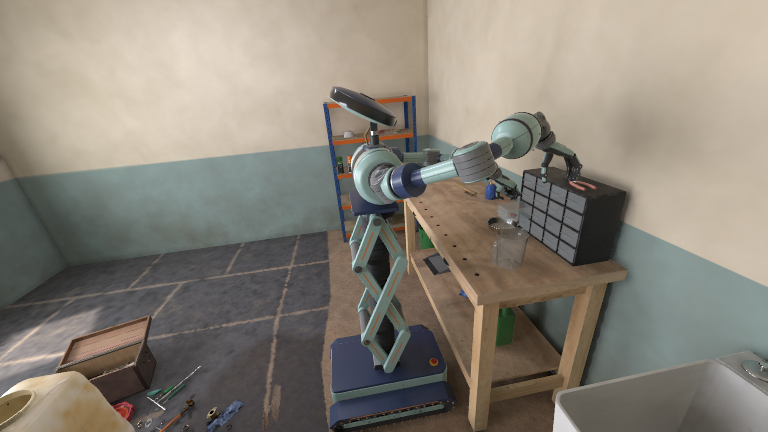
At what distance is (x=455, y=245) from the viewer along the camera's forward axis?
141.0 centimetres

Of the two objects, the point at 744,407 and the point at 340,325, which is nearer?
the point at 744,407

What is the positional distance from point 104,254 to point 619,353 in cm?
472.0

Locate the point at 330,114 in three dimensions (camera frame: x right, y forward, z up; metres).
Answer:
(-0.579, 3.183, 1.099)

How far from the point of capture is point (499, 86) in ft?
6.099

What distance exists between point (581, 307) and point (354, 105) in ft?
4.127

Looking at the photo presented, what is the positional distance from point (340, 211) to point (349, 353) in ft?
5.775

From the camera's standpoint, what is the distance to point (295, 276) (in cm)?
283.1

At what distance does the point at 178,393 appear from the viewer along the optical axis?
1.782 m

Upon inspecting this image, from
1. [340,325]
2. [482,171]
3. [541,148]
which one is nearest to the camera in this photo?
[482,171]

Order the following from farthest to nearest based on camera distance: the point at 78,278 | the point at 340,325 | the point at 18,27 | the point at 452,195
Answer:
the point at 78,278
the point at 18,27
the point at 340,325
the point at 452,195

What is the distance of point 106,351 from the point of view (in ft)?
6.064

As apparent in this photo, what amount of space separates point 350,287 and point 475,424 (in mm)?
1439

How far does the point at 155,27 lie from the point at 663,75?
365.3cm

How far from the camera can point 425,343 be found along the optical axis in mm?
1739

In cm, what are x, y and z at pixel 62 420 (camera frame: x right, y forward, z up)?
(-111.6, 102.1, -71.0)

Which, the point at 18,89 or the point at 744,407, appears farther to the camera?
the point at 18,89

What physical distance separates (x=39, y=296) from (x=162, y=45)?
269.6 cm

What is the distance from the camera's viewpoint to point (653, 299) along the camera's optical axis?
1.063 meters

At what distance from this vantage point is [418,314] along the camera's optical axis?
2.237 meters

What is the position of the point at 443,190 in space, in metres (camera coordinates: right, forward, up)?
(0.433, 2.138, 0.185)

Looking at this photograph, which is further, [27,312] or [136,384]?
[27,312]

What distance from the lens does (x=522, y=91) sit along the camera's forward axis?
164.0 cm
